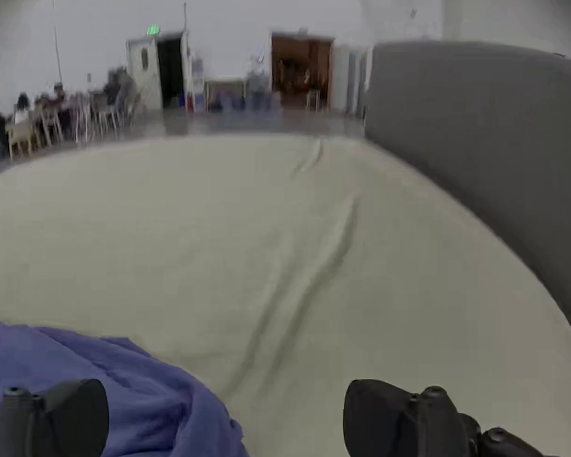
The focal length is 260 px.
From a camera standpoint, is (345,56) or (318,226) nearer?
(318,226)

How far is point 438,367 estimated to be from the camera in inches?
9.66

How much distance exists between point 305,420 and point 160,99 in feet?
23.528

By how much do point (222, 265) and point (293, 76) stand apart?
7431 mm

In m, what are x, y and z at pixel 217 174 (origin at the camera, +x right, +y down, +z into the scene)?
(-0.152, -0.127, 0.585)

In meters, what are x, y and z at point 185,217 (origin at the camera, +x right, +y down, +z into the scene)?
(-0.168, -0.021, 0.427)

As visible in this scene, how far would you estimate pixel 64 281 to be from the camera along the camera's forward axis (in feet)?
0.882

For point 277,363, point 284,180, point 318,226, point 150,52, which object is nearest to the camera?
point 277,363

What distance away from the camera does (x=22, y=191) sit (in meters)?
0.484

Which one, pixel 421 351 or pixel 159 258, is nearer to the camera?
pixel 421 351

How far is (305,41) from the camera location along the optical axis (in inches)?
236.86

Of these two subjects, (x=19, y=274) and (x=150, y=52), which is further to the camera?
(x=150, y=52)

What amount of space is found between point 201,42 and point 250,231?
6763 mm

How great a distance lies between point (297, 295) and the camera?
312 mm

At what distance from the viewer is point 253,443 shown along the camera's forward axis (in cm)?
16.7

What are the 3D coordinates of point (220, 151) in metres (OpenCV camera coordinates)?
(-0.176, -0.223, 0.724)

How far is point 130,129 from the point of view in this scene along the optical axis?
10.694ft

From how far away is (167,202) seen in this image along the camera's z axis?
0.463 metres

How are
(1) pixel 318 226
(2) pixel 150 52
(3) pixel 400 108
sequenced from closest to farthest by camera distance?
(1) pixel 318 226 < (3) pixel 400 108 < (2) pixel 150 52

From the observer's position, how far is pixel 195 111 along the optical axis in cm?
441.0

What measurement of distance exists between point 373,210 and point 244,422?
0.441m

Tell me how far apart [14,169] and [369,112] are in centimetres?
158.8

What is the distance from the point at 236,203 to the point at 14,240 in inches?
17.86
